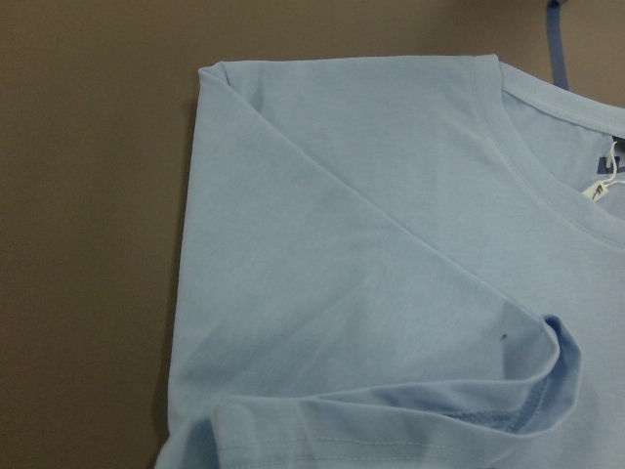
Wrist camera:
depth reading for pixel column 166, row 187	20 centimeters
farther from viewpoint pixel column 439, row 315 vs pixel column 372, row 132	Pixel column 372, row 132
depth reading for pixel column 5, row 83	21 centimeters
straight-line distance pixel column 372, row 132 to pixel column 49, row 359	17 centimeters
